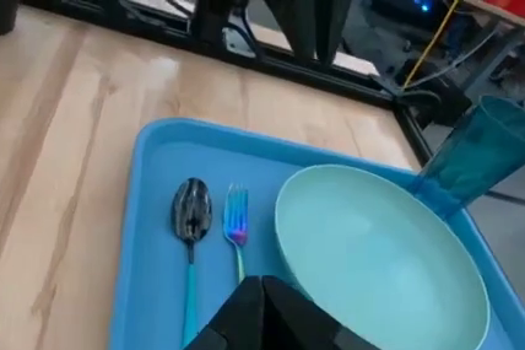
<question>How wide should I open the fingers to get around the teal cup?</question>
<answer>0.074 meters.</answer>
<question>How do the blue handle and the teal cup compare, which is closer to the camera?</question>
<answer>The blue handle.</answer>
